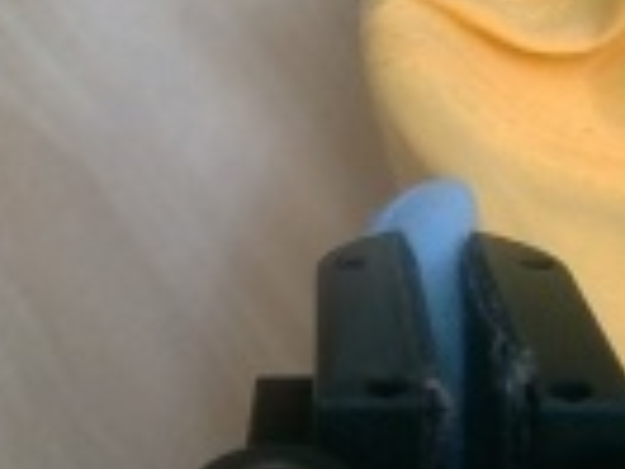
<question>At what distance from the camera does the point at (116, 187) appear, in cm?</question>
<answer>about 18.9 centimeters</answer>
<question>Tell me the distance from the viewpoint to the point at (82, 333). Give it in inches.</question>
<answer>about 6.9 inches</answer>
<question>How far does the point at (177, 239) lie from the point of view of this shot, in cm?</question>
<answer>about 18.8 centimeters</answer>
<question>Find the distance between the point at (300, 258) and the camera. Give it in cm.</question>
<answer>about 19.3 centimeters</answer>
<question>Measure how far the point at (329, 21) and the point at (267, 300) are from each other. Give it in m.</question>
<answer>about 0.067 meters</answer>
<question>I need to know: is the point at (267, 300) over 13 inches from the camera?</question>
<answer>no</answer>
